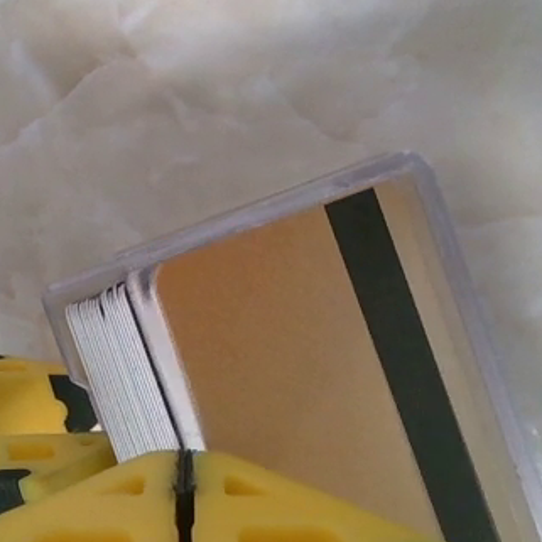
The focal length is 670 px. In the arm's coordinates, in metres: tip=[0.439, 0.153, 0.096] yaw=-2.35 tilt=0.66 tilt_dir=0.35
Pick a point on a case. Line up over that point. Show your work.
Case: at (412, 176)
Where the gripper would land: (383, 326)
Offset right in the picture ≈ 0.005 m
Offset up in the picture ≈ 0.037 m
Picture right, in the arm's axes = (cos(yaw), sin(yaw)) = (cos(-2.35), sin(-2.35)) = (-0.703, -0.711)
Picture up, in the arm's axes = (-sin(yaw), cos(yaw)) = (0.711, -0.703)
Move = offset right · picture right + offset up · picture up = 0.005 · (-0.703, -0.711) + 0.037 · (0.711, -0.703) = (0.023, -0.030) m
Target = tip + move = (0.439, 0.153) + (0.023, -0.030) = (0.462, 0.123) m
Length of the move = √(0.023² + (-0.030)²) = 0.038 m
Lined up to begin with (within 0.02 m)? 0.038 ≥ 0.02, so no
